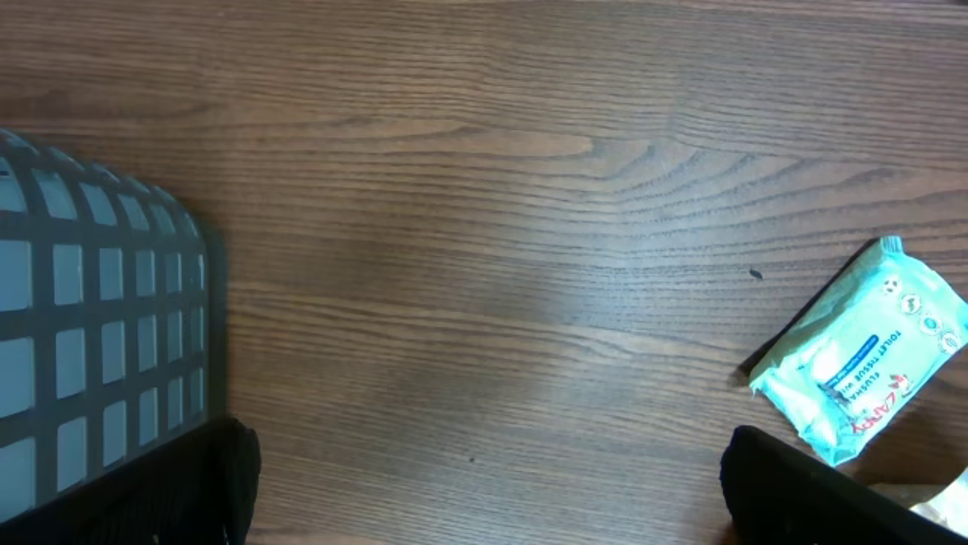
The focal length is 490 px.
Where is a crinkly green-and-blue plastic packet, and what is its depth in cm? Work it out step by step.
Location: (858, 355)
Opposite edges: (794, 423), (935, 273)
Apparent span = √((935 - 794)² + (423 - 273)²) = 206 px
Physical span ≈ 12.0 cm
Depth = focal length × physical span / apparent span = 490 × 12.0 / 206 = 28.5 cm
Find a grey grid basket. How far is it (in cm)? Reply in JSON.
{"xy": [102, 241], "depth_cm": 21.2}
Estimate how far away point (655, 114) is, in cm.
31.4
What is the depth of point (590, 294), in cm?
31.9
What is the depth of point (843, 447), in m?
0.286
